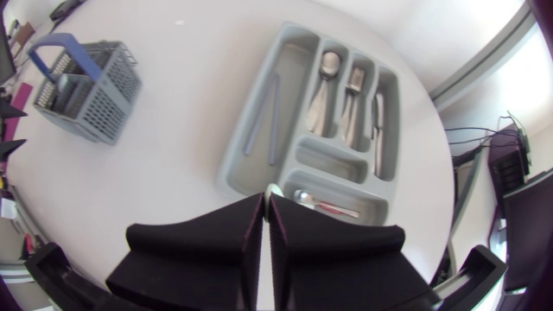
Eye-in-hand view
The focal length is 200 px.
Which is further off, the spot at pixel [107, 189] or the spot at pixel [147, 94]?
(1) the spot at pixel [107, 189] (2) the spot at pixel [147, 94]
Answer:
2
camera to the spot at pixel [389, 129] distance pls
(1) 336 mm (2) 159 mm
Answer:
1
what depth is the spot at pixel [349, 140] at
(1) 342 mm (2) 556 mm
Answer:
1
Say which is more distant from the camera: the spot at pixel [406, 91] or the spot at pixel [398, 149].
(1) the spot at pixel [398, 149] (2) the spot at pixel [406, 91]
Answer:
2
